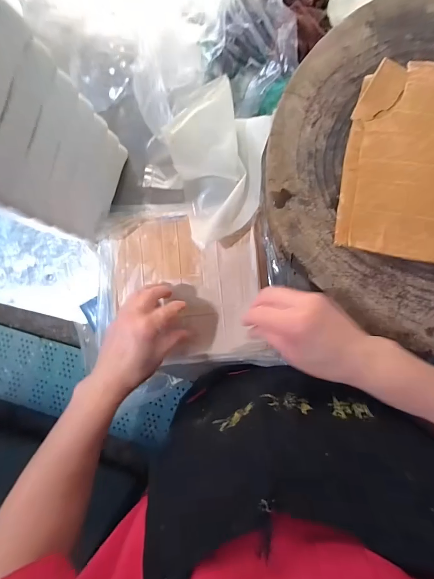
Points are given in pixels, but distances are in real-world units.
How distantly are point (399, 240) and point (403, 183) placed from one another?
6.1 centimetres

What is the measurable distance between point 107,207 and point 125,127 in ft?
0.445

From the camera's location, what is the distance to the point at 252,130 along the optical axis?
15.72 inches

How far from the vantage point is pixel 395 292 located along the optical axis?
32.2 centimetres

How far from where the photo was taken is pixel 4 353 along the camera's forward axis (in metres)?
1.251

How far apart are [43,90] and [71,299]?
275mm

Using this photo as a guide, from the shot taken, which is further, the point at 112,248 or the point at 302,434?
the point at 112,248

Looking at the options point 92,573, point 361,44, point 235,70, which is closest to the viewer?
point 92,573

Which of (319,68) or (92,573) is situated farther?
(319,68)

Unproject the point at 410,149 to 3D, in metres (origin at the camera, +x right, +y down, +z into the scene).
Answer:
(0.204, -0.148, 0.322)

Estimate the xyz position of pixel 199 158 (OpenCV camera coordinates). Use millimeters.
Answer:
(-20, -154, 361)

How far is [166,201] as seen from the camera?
1.579ft

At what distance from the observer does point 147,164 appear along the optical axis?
46.9 cm

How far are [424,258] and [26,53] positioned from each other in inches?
16.47

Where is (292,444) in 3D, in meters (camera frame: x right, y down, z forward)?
(0.054, 0.110, 0.217)

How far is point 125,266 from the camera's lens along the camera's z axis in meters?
0.442

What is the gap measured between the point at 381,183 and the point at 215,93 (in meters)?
0.215

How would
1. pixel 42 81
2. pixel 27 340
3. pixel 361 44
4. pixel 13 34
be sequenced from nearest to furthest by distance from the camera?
1. pixel 13 34
2. pixel 42 81
3. pixel 361 44
4. pixel 27 340

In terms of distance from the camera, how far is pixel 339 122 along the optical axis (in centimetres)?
34.2

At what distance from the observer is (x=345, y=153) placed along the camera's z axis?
1.113 feet

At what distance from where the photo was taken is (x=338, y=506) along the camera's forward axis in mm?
181

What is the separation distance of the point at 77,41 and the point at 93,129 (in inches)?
9.10

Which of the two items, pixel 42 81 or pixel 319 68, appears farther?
pixel 319 68
